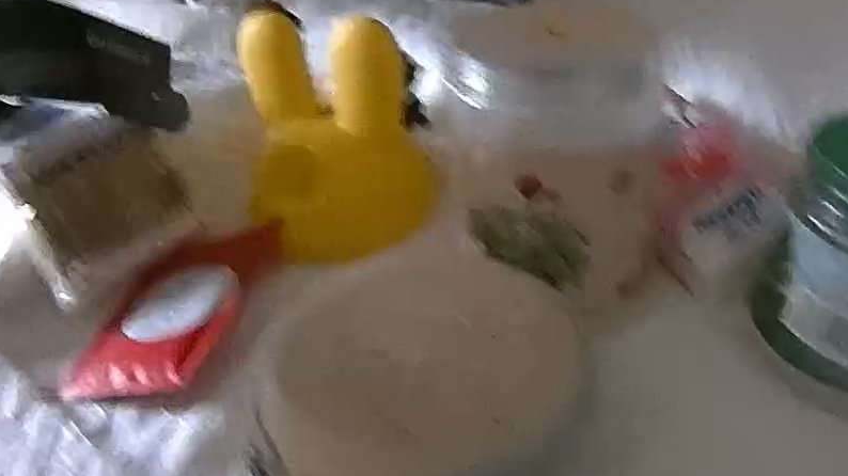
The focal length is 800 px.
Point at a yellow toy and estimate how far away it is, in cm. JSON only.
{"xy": [345, 178], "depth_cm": 31.5}
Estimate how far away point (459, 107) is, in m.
0.247
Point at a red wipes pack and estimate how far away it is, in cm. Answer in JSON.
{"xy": [178, 308], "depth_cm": 28.6}
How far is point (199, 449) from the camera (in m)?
0.237
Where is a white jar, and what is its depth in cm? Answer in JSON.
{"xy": [552, 116], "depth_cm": 23.6}
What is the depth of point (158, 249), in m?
0.299
